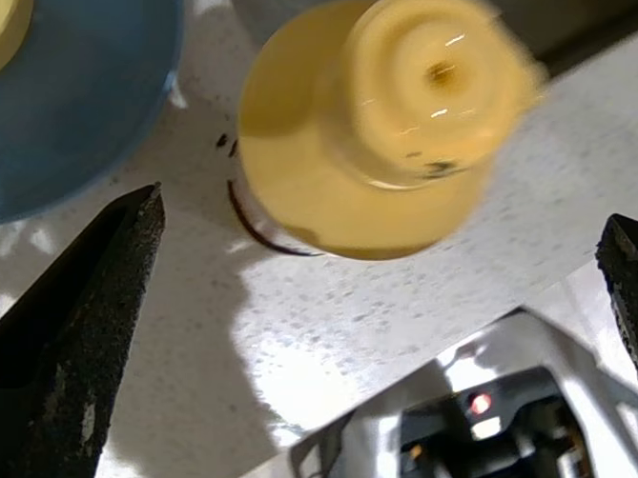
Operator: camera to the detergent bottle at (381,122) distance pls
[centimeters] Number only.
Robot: 8.9
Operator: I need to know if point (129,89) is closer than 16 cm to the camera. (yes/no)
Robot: no
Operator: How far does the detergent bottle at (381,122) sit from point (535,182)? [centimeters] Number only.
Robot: 28.1
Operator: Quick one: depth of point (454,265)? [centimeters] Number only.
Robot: 33.9
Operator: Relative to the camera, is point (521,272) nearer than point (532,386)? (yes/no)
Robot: yes
